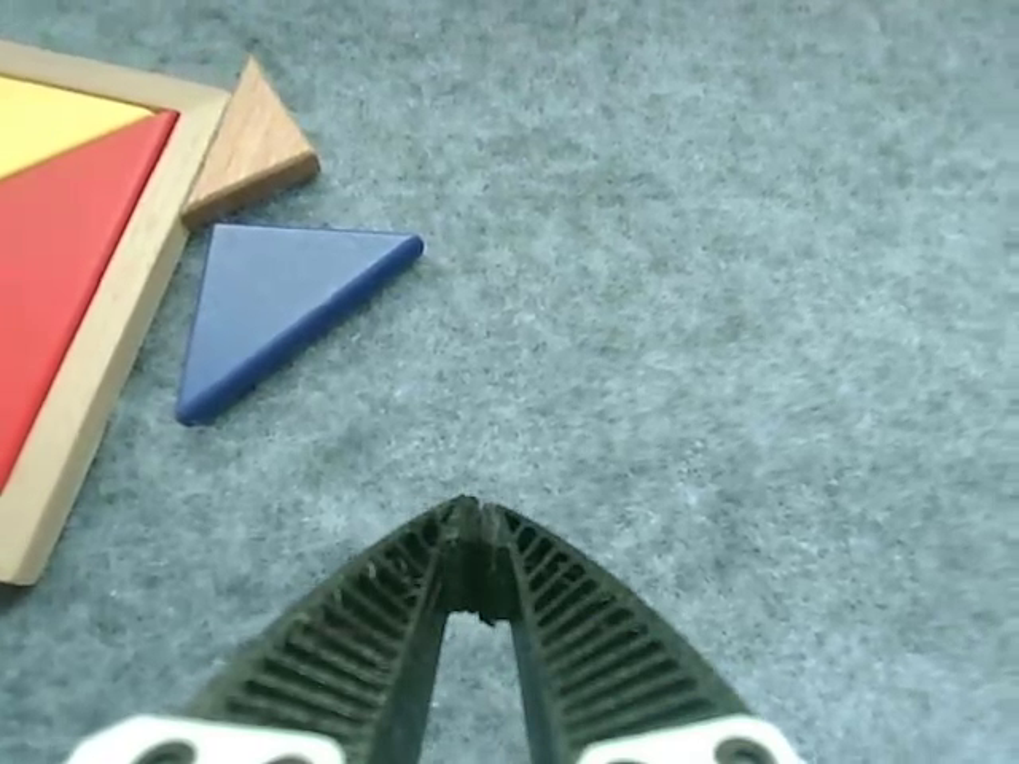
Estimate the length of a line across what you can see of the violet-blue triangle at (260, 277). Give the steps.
Real size: about 3.5 cm
Opposite edges: (219, 224), (310, 343)
Size in pixels = sqrt((310 - 219)^2 + (343 - 224)^2) = 150 px
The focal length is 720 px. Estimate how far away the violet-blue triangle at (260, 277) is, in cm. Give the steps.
Distance from the camera = focal length * real size / size in pixels = 720 * 3.5 / 150 = 16.8 cm
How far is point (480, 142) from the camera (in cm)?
18.6
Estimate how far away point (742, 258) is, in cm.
17.7
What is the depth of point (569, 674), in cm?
8.6
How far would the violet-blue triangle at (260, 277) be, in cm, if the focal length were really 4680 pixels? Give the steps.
Distance from the camera = focal length * real size / size in pixels = 4680 * 3.5 / 150 = 109.2 cm
